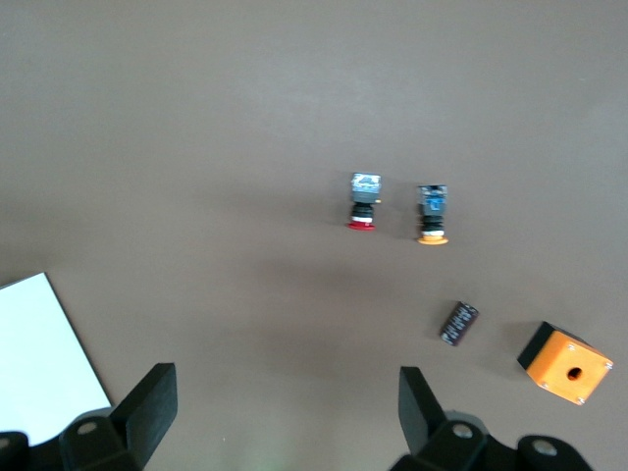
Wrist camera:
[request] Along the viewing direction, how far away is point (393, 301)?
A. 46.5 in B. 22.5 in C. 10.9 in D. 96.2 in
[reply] B
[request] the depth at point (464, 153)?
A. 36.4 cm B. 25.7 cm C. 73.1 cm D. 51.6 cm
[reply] D
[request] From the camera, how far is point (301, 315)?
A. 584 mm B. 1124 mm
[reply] A
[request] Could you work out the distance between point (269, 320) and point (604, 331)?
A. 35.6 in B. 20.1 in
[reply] B
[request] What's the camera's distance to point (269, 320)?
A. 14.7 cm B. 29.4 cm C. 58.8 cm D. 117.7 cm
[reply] C
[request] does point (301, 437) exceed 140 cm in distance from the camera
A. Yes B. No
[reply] B
